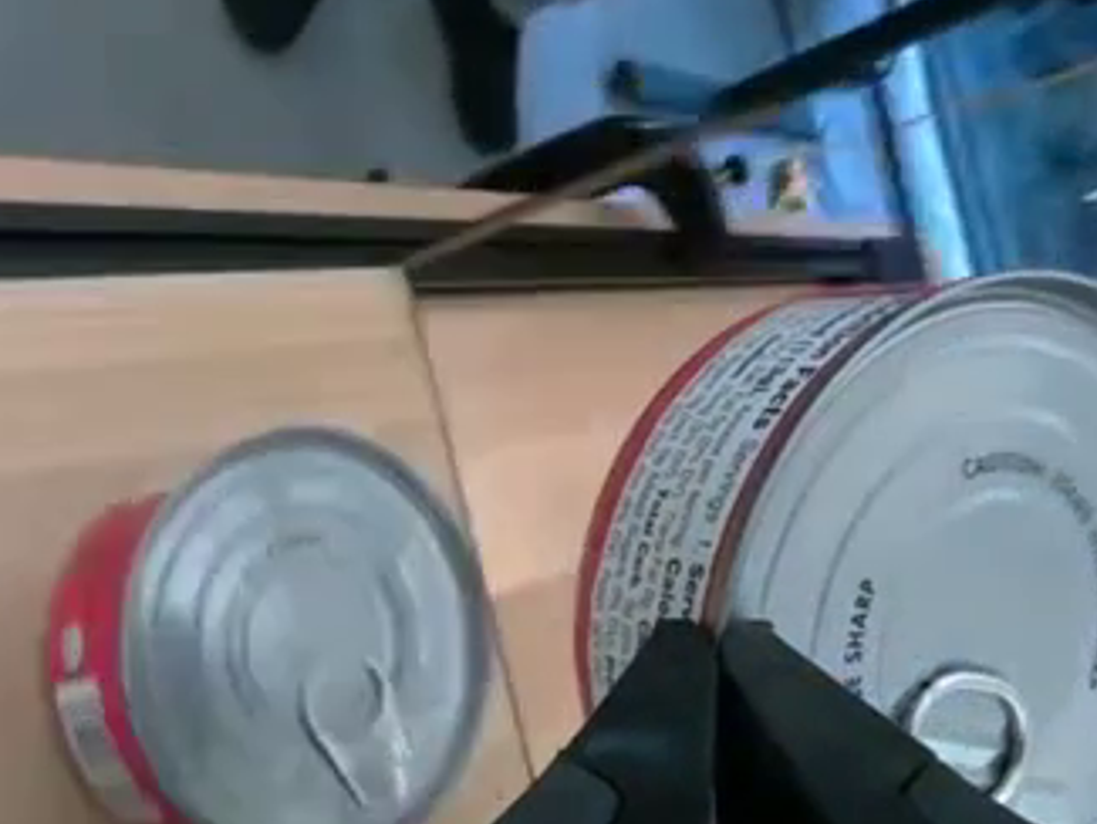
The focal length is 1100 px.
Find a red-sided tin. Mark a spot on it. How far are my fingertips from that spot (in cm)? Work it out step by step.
Where the fingertips would meet: at (702, 680), depth ~ 11.0 cm
Red-sided tin: at (271, 633), depth ~ 20.5 cm
Forward = object depth - fingertip depth = 20.5 - 11.0 = 9.5 cm
Right of the fingertips ~ -7.2 cm
Down from the fingertips ~ 0.8 cm
Distance = sqrt(forward**2 + right**2 + down**2) = sqrt(9.5**2 + (-7.2)**2 + 0.8**2) = 11.9 cm
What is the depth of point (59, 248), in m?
0.240
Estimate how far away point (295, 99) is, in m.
1.303
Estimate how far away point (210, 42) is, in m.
1.225
